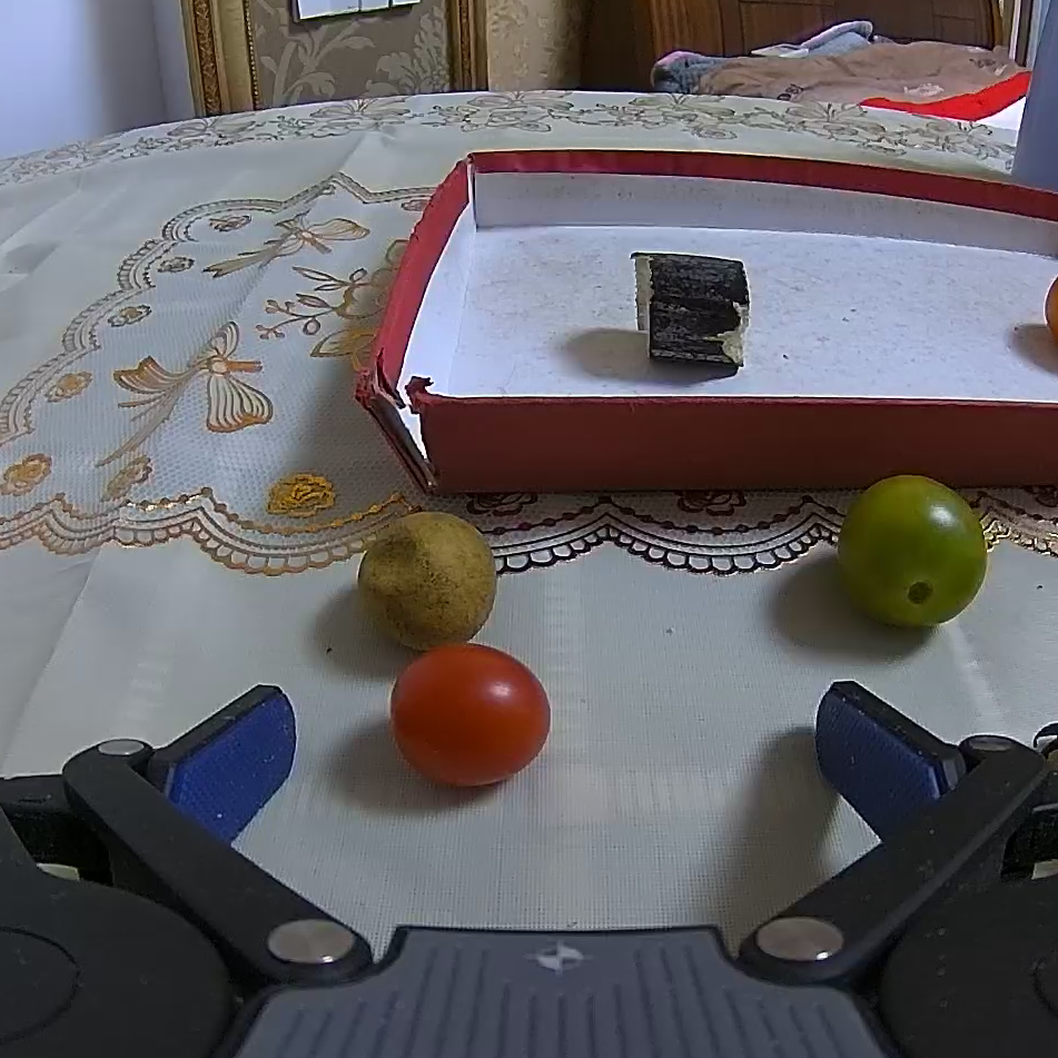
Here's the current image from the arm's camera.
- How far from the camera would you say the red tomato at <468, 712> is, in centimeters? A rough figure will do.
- 14 cm.
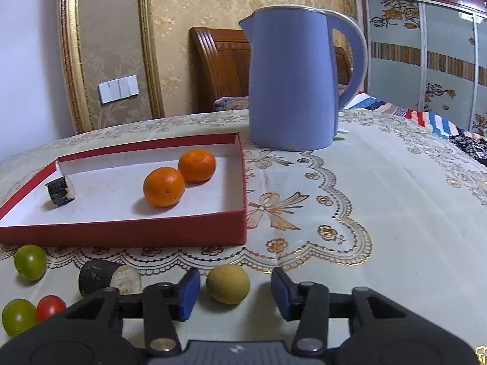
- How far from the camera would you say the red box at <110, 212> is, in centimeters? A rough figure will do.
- 26 cm.
